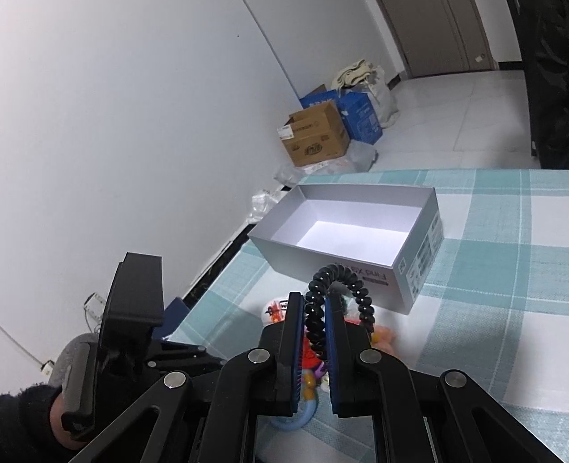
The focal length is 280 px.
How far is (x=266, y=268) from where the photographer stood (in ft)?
1.172

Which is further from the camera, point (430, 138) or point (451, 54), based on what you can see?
point (451, 54)

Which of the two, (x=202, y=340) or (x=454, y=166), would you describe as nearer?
(x=202, y=340)

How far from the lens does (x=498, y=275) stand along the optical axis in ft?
0.595

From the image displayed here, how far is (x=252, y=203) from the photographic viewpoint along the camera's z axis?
1254 millimetres

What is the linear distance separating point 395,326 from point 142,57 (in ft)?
3.877

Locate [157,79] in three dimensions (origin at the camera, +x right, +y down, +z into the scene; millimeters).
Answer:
(-520, -592, 890)

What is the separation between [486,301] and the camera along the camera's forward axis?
0.173 metres

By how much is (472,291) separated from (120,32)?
1.282 metres

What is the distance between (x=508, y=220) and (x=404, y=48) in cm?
251.9

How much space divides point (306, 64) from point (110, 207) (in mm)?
1269

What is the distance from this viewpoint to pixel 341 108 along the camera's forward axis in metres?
1.258

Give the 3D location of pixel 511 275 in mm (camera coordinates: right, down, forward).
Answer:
(189, 38, 172)

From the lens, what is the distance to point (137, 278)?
0.151m

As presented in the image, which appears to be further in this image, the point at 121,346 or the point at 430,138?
the point at 430,138

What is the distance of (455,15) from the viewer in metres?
1.372

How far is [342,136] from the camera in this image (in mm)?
1206

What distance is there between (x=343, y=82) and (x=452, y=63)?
1.330 metres

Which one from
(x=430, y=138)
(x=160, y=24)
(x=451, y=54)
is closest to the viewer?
(x=160, y=24)

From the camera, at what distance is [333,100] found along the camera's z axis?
1.213 metres

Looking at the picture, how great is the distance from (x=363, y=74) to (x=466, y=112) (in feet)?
2.089

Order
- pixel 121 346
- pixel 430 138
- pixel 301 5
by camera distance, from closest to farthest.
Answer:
1. pixel 121 346
2. pixel 430 138
3. pixel 301 5

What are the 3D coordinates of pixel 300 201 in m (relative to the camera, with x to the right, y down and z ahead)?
(0.021, -0.039, 0.358)
